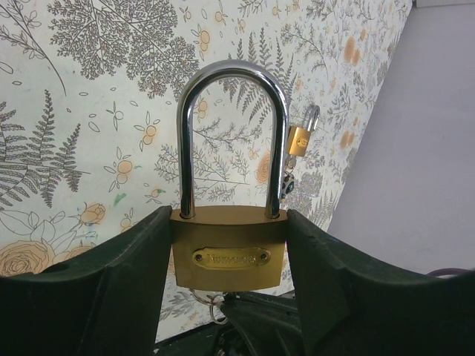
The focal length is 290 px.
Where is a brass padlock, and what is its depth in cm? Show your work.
Pixel: (228, 248)
Edges: (227, 291), (231, 60)
Apparent span = √((231 − 227)² + (291 − 60)²) = 231 px
Real span ≈ 11.2 cm
Depth = focal length × real span ÷ apparent span = 290 × 11.2 ÷ 231 = 14.1 cm
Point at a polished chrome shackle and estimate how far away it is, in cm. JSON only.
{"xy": [217, 70], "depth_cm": 11.5}
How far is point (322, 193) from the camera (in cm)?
60.2
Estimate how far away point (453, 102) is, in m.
0.624
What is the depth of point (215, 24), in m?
0.259
